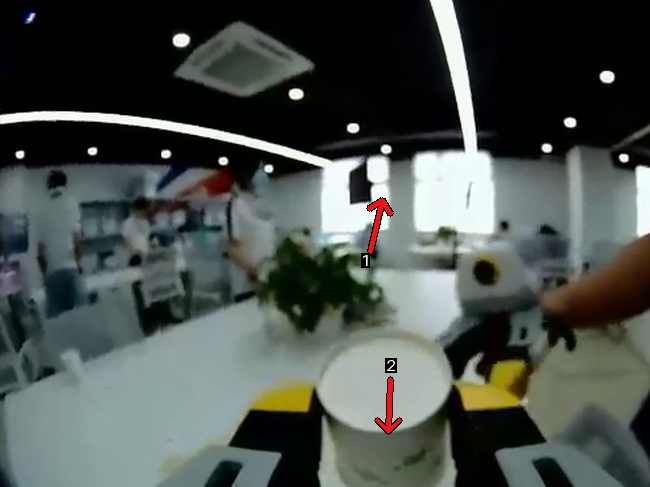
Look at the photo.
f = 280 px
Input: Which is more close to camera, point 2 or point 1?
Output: Point 2
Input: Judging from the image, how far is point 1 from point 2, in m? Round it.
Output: 5.4 metres
